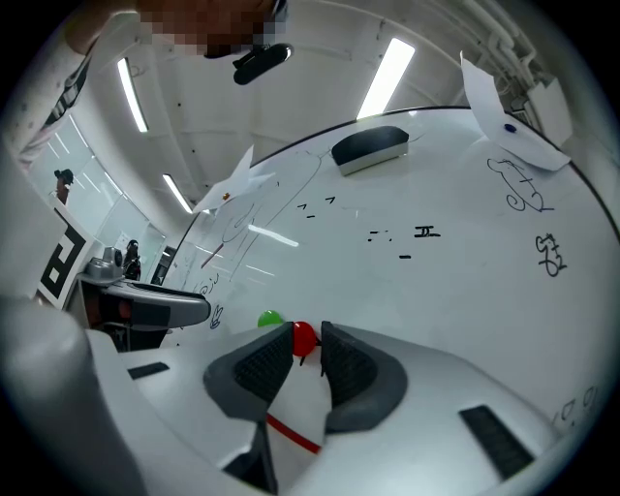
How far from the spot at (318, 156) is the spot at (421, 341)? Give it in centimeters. 34.5
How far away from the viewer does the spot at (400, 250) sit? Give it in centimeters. 11.9
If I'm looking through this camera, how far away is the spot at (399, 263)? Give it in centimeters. 11.4
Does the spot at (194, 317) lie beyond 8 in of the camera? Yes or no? no
